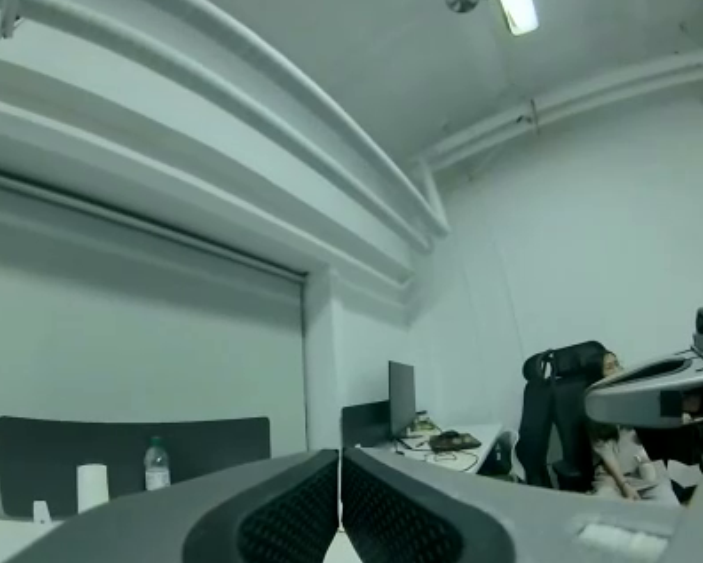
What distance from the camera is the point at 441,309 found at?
218.5cm

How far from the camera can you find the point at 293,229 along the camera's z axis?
1.425 m

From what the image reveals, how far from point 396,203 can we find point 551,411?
1.868 meters

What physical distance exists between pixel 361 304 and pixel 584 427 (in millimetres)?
1546

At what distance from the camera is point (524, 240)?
1946mm

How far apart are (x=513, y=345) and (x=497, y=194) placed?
130.0 cm

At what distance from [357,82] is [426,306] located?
188.4 cm

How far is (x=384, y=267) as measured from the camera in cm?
213.1

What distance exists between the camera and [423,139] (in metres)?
2.372

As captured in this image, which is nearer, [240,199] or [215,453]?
[215,453]

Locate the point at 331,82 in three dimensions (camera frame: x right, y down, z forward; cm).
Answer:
(-14.6, -151.3, 182.5)

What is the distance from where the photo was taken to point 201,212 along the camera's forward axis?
3.321ft

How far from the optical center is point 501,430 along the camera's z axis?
1.380 metres

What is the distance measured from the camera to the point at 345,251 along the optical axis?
182.7cm

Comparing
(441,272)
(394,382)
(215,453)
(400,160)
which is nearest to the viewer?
(215,453)

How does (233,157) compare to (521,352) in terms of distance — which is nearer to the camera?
(233,157)

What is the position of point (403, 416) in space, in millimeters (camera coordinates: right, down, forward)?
(305, 770, 1405)

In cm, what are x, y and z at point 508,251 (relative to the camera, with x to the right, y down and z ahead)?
(125.9, -26.4, 200.3)

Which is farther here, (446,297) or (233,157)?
(446,297)

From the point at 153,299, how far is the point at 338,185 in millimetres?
956

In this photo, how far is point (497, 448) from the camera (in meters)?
1.191

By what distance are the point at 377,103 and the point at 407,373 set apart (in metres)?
2.083

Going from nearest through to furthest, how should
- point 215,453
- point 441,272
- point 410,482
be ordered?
point 410,482
point 215,453
point 441,272
